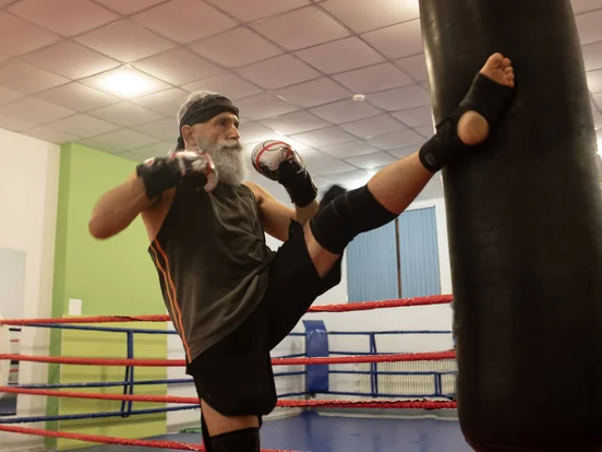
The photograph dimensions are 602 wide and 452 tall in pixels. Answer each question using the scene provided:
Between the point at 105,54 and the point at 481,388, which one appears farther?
the point at 105,54

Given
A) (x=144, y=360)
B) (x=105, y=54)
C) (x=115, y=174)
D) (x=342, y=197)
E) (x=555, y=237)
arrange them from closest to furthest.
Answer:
(x=555, y=237) < (x=342, y=197) < (x=144, y=360) < (x=105, y=54) < (x=115, y=174)

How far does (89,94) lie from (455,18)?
12.6 ft

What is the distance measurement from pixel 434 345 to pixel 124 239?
136 inches

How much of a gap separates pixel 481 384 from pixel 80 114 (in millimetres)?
4461

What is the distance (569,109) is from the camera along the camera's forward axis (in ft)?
3.79

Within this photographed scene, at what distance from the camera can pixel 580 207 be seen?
1124 mm

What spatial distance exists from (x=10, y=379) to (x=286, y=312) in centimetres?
432

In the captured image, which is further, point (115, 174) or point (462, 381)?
point (115, 174)

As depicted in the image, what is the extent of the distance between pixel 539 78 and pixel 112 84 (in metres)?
3.74

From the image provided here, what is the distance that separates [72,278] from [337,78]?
2877 mm

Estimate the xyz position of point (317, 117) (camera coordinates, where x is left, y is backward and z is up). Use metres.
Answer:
(-0.14, -5.13, 0.91)

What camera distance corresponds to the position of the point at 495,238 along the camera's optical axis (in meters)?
1.13

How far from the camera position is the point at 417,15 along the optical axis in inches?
140

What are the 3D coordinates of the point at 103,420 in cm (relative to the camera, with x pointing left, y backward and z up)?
(172, -531, -169)

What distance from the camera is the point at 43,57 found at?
3.95 metres

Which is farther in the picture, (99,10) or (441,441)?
(441,441)

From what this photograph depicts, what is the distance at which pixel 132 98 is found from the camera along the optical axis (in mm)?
4614

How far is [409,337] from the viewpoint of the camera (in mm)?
6898

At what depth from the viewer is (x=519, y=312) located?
1.10 metres

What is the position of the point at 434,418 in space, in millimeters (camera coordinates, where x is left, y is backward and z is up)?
(-1298, -5977, -1871)

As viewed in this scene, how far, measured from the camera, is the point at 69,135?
540 centimetres

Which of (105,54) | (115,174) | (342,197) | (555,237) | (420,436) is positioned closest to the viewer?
(555,237)
